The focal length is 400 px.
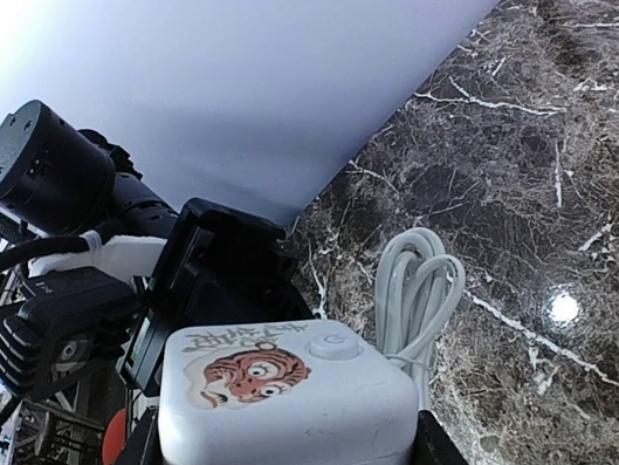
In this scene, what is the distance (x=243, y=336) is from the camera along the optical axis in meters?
0.100

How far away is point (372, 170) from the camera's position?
611 millimetres

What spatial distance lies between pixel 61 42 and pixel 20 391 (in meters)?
0.598

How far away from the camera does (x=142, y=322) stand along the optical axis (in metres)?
0.169

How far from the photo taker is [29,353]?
89mm

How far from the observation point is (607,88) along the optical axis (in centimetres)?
34.6

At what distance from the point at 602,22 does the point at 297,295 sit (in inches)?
21.02

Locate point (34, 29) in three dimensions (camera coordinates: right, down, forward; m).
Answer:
(-0.423, -0.311, 0.462)

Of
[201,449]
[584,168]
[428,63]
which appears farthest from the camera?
[428,63]

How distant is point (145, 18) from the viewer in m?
0.509

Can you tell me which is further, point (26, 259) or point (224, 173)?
point (224, 173)

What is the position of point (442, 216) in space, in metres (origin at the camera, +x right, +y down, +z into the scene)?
(0.157, -0.019, 0.456)

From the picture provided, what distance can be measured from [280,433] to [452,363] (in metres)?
0.321

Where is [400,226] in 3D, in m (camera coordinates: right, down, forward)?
(0.116, -0.007, 0.502)

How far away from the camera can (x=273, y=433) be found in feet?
0.244

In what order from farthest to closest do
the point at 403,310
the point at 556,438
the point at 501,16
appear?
1. the point at 501,16
2. the point at 556,438
3. the point at 403,310

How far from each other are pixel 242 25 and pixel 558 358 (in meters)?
0.591

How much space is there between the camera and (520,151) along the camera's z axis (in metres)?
0.411

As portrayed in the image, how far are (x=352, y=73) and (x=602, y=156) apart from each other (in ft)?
1.395

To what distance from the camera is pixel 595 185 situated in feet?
1.048

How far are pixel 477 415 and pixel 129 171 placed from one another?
1.123ft

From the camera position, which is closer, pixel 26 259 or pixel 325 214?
pixel 26 259

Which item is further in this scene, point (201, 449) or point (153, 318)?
point (153, 318)
